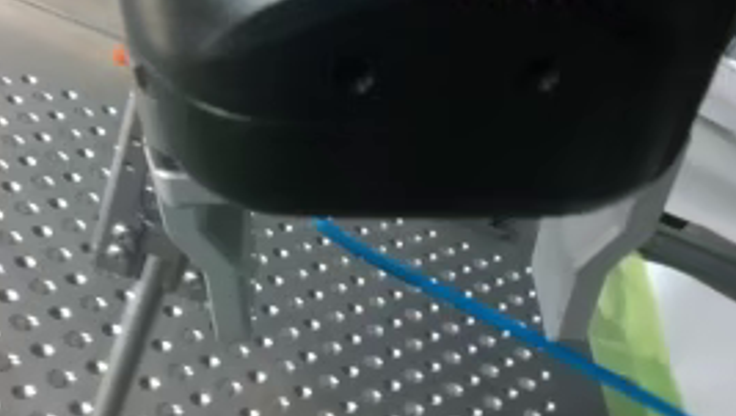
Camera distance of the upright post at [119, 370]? roughly 226 mm
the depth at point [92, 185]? roughly 378 mm
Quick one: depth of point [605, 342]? roughly 449 mm
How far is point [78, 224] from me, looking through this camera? roughly 358 mm
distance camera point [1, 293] roughly 315 mm
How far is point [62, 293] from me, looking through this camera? roughly 324 mm
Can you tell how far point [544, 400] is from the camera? roughly 394 mm
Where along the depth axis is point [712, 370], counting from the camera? roughly 471 mm
